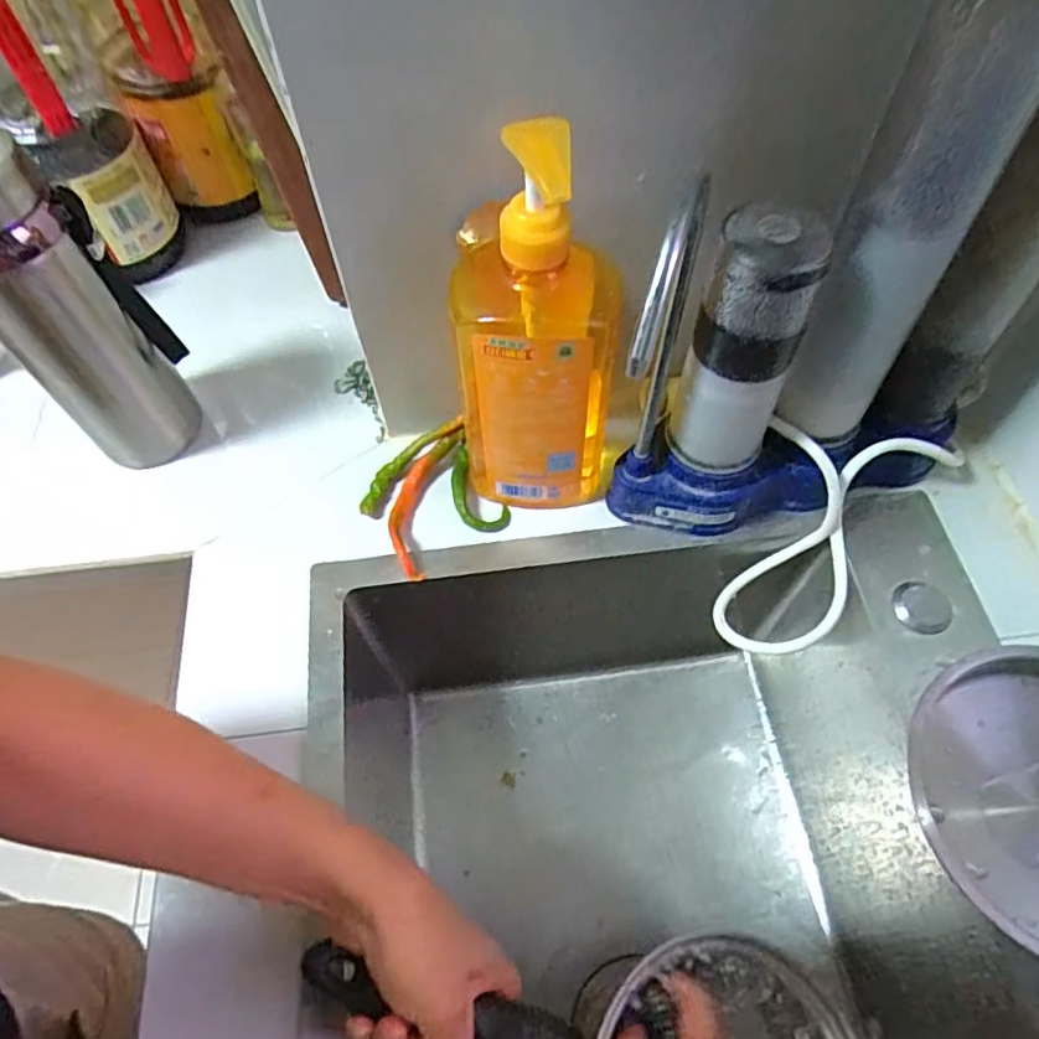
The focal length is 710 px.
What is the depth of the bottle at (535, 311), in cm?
43.7
